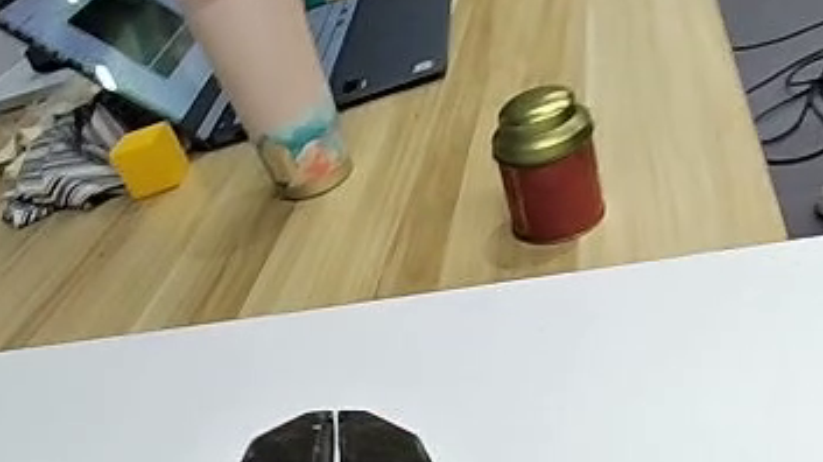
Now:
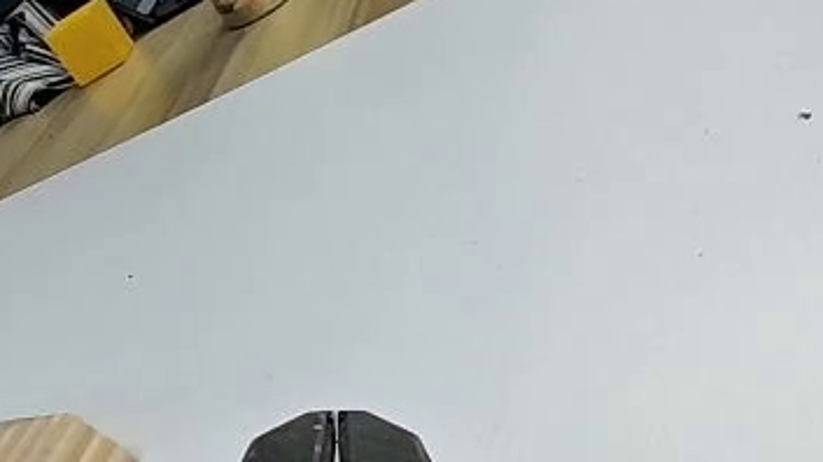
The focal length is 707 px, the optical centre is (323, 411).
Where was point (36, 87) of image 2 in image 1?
[93, 190]
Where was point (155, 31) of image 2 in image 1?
[210, 155]
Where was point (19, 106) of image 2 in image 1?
[75, 202]
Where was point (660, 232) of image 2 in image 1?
out of view
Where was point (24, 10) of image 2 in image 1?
[91, 111]
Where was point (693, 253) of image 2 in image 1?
out of view
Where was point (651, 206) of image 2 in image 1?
out of view
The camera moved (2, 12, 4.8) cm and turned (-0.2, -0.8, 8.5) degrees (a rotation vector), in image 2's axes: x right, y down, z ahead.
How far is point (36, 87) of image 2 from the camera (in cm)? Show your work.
Same point in image 1: (93, 190)
Lens distortion: small
Corrected for the turn = (93, 190) rotated by (0.2, 0.8, -8.5) degrees = (73, 224)
Disparity in y = 224 - 87 = 137 px
Pixels from centre = 224 - 411 = -187 px
Depth = (focal length × move down - pixels from centre × move ahead) / disparity = (707 × 12 - (-187) × 4.8) / 137 = (8484 - (-897.6)) / 137 = 9381.6 / 137 = 68.5 cm
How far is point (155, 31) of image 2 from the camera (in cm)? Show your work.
Same point in image 1: (210, 155)
Lens distortion: small
Corrected for the turn = (210, 155) rotated by (0.2, 0.8, -8.5) degrees = (183, 172)
Disparity in y = 172 - 31 = 141 px
Pixels from centre = 172 - 411 = -239 px
Depth = (focal length × move down - pixels from centre × move ahead) / disparity = (707 × 12 - (-239) × 4.8) / 141 = (8484 - (-1147.2)) / 141 = 9631.2 / 141 = 68.3 cm
